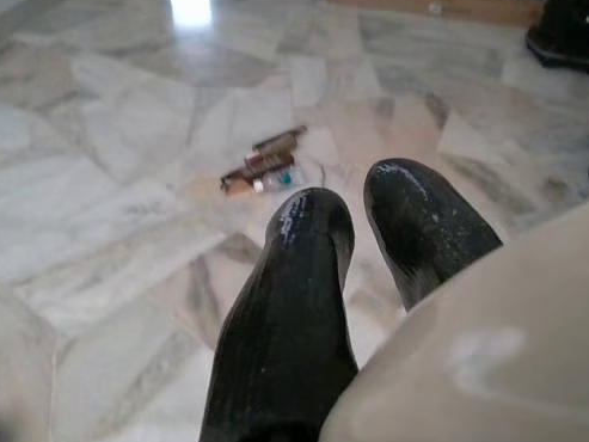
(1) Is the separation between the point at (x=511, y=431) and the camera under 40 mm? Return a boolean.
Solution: False
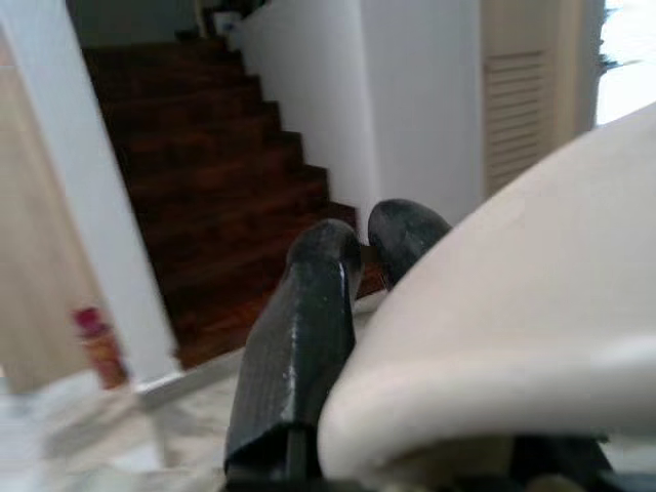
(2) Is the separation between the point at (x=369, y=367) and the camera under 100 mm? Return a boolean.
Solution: True
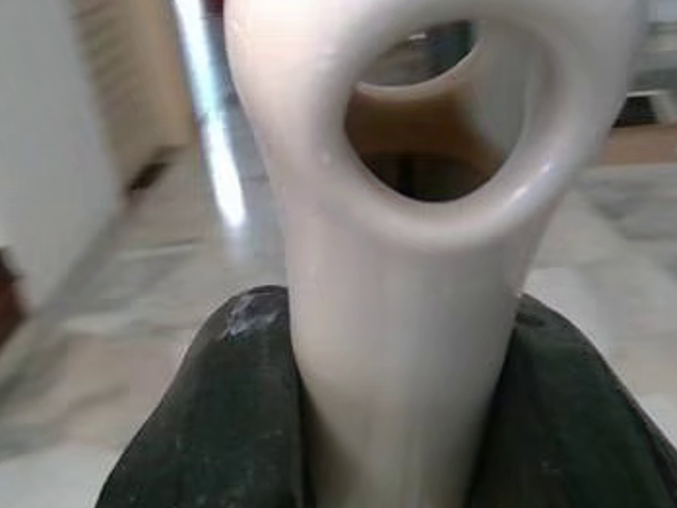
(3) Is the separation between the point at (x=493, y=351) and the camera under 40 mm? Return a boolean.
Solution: False
